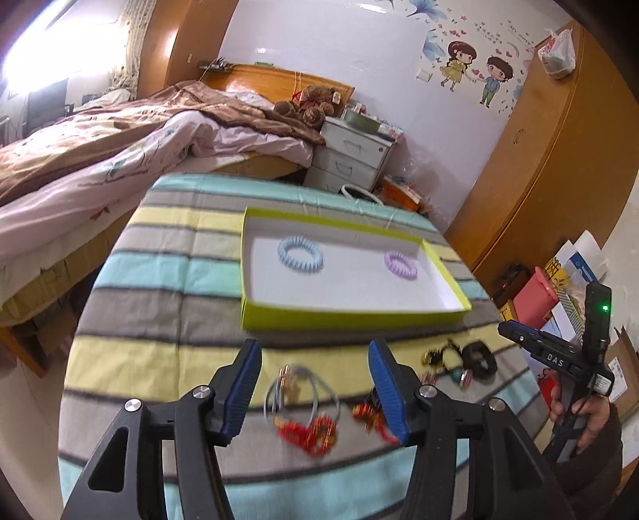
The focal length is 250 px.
Query: How distant is the spot at pixel (249,268) from the spot at pixel (459,207)?
A: 328.4 cm B: 607.4 cm C: 1123.2 cm D: 177.6 cm
Result: D
Query: How distant is the spot at pixel (284,73) from the spot at pixel (173,188)?
A: 67.6 cm B: 294.9 cm C: 180.5 cm D: 110.5 cm
Result: C
Query: How distant is the spot at pixel (377,173) from the spot at pixel (489,237)?
A: 68.8 cm B: 32.6 cm
Result: A
Query: Is it the spot at pixel (284,73) or the spot at pixel (173,188) that's closer to the camera?
A: the spot at pixel (284,73) B: the spot at pixel (173,188)
Result: B
Query: what is distance of the spot at pixel (459,207) to the camera
A: 34.4 cm B: 56.6 cm C: 152.7 cm D: 93.0 cm
Result: C
Query: Which one is more in the foreground, the spot at pixel (489,237) or the spot at pixel (377,173)?
A: the spot at pixel (489,237) B: the spot at pixel (377,173)
Result: A
Query: How far back from the lens is the spot at pixel (247,269)?
A: 24.8 cm B: 38.0 cm
Result: A
